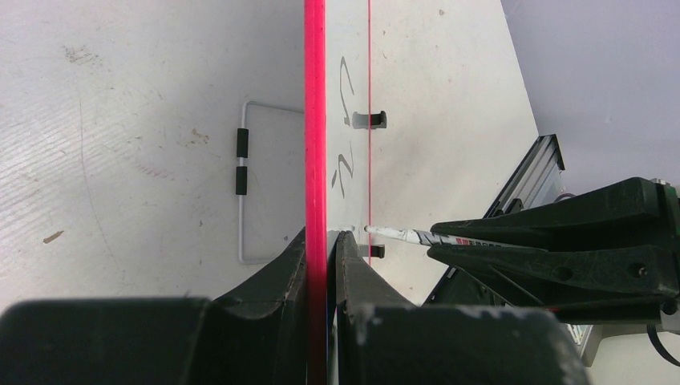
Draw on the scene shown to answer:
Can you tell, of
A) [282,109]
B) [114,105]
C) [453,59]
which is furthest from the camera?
[453,59]

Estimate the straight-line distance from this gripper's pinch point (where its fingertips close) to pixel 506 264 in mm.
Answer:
123

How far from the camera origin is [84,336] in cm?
3.2

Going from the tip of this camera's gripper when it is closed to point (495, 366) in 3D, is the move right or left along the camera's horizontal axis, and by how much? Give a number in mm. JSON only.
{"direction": "right", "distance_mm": 19}

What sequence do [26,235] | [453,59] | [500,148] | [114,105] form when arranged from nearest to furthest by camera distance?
[26,235]
[114,105]
[453,59]
[500,148]

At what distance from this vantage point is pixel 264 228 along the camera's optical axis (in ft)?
1.105

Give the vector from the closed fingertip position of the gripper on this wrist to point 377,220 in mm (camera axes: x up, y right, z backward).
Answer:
(-12, 54, -280)

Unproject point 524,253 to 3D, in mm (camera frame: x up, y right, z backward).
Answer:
(-34, 110, -204)

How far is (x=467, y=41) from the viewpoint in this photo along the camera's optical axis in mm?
545

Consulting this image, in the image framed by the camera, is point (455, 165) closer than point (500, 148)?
Yes

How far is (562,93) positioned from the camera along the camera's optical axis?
2.235 ft

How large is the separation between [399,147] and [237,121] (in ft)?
0.716

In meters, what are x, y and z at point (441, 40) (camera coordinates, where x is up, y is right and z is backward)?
(0.228, 0.151, -0.503)

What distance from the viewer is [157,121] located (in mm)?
277

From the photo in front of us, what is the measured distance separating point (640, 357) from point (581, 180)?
6.752ft

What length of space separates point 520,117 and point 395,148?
1.172ft

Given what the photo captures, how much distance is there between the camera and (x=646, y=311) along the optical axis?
0.179m

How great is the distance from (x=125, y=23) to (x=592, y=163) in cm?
84.7

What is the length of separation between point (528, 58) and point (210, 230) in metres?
0.685

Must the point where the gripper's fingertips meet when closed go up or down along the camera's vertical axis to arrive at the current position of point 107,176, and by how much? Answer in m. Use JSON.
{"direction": "up", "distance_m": 0.032}

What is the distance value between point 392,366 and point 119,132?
0.294 metres

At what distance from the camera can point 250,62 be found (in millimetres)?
324

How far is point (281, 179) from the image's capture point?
346 millimetres

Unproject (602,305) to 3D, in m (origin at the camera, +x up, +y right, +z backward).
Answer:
(-0.062, 0.152, -0.196)

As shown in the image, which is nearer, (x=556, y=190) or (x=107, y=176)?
(x=107, y=176)

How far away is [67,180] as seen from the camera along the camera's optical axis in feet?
0.795

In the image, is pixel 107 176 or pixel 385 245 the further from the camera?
pixel 385 245
